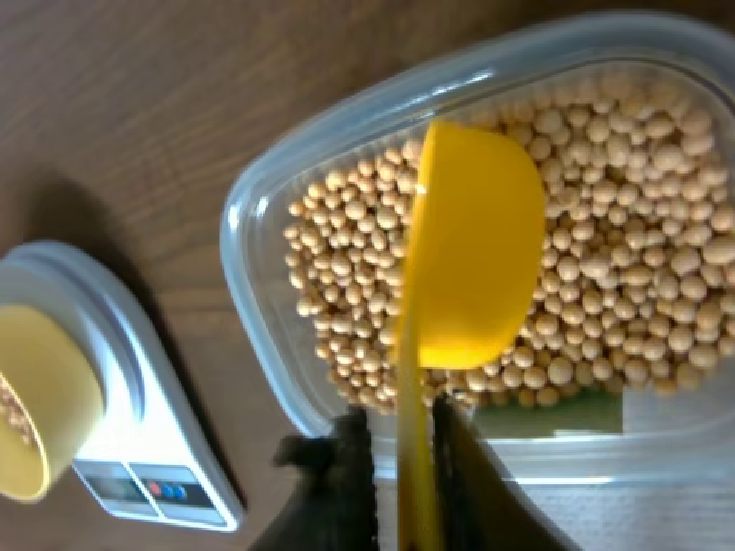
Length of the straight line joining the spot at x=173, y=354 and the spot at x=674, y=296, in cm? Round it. 28 cm
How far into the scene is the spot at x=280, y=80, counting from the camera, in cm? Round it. 22 cm
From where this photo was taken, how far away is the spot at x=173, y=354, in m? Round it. 0.32 m
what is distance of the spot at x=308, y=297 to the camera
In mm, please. 181 mm
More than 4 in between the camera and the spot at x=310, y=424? Yes
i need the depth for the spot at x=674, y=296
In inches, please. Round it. 5 in
